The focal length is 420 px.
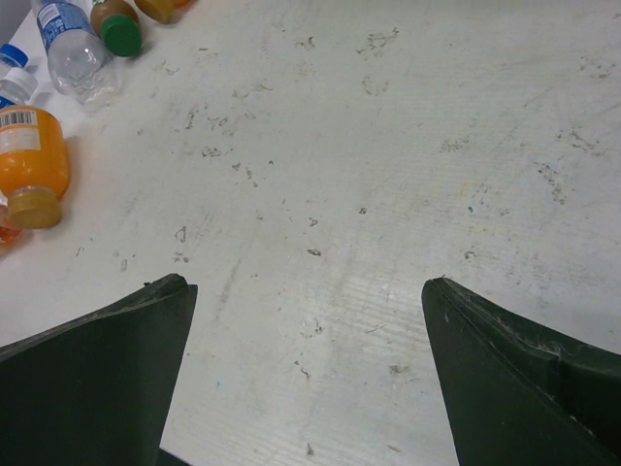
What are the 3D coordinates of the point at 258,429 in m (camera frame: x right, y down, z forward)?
(-0.032, 0.123, 0.263)

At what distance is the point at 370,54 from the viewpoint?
35.2cm

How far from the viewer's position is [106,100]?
0.469m

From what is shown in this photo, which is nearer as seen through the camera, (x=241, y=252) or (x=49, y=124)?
(x=241, y=252)

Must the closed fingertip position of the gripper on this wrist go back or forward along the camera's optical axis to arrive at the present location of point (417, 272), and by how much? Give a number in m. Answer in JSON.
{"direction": "forward", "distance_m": 0.115}

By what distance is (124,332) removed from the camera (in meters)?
0.098

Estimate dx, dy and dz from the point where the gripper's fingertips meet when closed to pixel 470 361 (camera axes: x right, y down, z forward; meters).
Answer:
(0.042, 0.015, -0.043)

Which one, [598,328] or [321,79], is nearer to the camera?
[598,328]

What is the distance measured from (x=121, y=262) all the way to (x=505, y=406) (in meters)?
0.342

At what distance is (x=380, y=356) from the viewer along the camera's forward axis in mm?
253

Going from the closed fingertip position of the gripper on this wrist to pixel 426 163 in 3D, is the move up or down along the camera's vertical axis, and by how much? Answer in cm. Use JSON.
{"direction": "up", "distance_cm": 6.6}

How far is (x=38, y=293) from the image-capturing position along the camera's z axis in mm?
386

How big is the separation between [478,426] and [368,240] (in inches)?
7.47

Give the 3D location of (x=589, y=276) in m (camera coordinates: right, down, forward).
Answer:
(0.154, 0.024, 0.228)

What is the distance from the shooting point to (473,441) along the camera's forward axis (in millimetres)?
104

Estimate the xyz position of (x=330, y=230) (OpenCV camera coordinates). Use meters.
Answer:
(0.014, -0.002, 0.300)

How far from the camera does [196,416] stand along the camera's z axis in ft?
0.923

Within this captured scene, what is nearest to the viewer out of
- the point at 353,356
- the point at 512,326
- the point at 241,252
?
the point at 512,326

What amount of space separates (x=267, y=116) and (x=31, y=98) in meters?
0.362

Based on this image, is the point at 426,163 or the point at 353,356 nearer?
the point at 353,356

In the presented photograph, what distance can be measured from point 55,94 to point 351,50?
382mm

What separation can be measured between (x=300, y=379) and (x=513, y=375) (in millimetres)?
198

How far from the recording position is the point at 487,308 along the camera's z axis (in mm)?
109

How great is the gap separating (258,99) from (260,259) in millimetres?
156

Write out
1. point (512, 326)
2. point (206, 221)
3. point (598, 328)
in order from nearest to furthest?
1. point (512, 326)
2. point (598, 328)
3. point (206, 221)

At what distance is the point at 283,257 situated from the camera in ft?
1.000

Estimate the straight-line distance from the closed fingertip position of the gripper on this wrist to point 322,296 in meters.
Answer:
0.135
